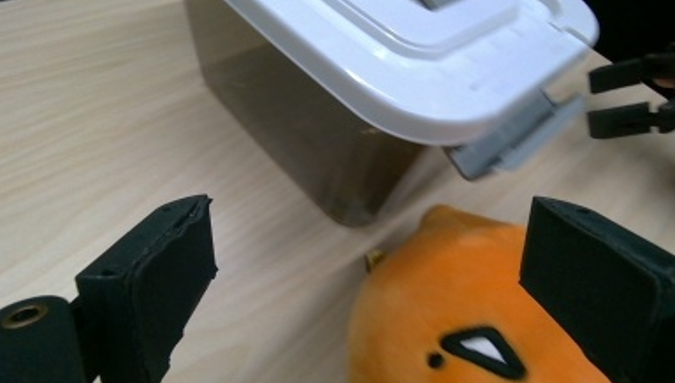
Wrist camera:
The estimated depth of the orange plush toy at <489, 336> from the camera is 16.2 cm.
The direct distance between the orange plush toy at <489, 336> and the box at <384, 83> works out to 11.5 cm.
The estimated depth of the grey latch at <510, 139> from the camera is 18.8 cm.
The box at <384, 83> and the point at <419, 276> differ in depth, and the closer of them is the box at <384, 83>.
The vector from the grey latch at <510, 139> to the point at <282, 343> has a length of 16.5 cm.
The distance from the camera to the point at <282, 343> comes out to 21.8 cm.
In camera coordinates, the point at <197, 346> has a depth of 20.8 cm.
